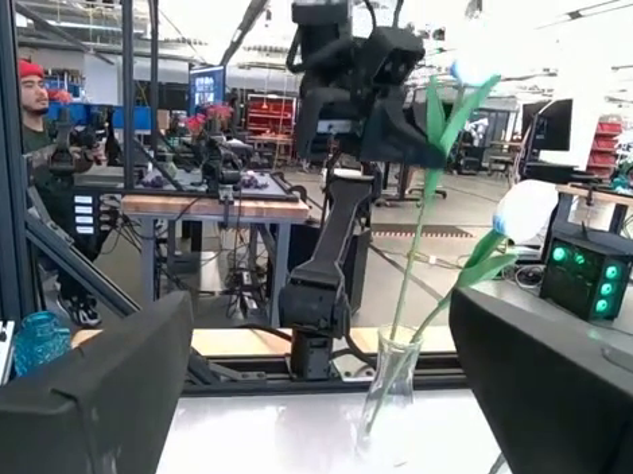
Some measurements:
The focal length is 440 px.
Q: If you trim the photo inward from its left edge, which gets cut off first, the blue textured vase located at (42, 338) or the leaf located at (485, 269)?
A: The blue textured vase.
Q: Suppose the picture is mirrored top-to-bottom. Is the leaf then to the left or right of the blue textured vase?
A: Right.
